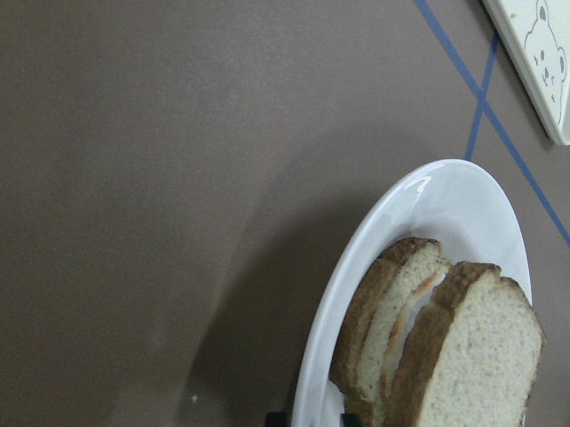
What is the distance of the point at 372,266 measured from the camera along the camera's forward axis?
0.646 ft

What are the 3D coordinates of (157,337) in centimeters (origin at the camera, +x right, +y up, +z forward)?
(-4.3, -4.1, 14.0)

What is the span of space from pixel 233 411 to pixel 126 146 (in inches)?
4.21

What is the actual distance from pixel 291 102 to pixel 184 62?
0.169ft

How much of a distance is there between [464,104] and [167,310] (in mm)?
249

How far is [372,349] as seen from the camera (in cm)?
18.0

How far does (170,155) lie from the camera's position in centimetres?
14.3

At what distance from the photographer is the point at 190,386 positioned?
0.148 m

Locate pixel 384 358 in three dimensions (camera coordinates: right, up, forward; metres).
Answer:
(0.043, -0.062, 0.182)

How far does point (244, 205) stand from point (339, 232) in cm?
5.9

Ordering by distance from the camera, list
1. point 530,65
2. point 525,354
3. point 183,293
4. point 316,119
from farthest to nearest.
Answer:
1. point 530,65
2. point 525,354
3. point 316,119
4. point 183,293

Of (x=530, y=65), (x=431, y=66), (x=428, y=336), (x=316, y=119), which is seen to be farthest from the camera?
(x=530, y=65)

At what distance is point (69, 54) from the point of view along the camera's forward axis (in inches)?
4.76

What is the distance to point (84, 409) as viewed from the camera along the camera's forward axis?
0.124 m

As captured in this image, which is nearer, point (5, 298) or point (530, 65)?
point (5, 298)

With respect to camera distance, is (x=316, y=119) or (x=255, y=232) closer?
(x=255, y=232)

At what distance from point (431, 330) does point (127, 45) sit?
15.3cm

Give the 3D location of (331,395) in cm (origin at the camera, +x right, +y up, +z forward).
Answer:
(2.1, -8.0, 18.4)

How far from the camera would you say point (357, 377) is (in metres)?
0.174

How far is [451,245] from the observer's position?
249 mm

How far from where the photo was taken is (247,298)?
6.51 inches

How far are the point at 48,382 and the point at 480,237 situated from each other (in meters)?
0.236
